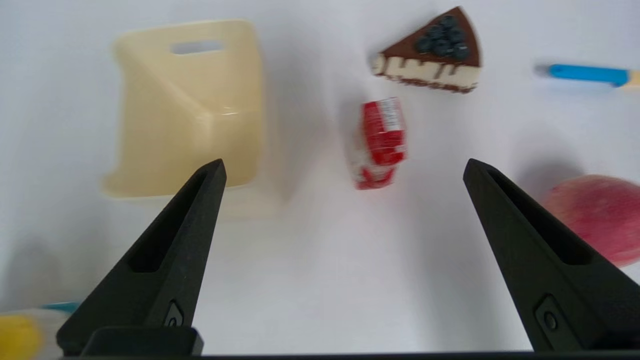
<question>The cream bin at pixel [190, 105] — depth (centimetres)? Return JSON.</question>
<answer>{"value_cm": 31}</answer>
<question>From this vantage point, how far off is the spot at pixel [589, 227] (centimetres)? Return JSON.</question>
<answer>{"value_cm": 24}</answer>
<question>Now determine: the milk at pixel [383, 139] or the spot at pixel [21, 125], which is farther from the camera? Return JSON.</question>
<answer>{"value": "spot at pixel [21, 125]"}</answer>
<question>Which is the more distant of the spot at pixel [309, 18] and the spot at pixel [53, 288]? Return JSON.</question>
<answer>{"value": "spot at pixel [309, 18]"}</answer>
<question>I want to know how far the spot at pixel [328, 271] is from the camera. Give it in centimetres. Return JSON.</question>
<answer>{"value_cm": 29}</answer>
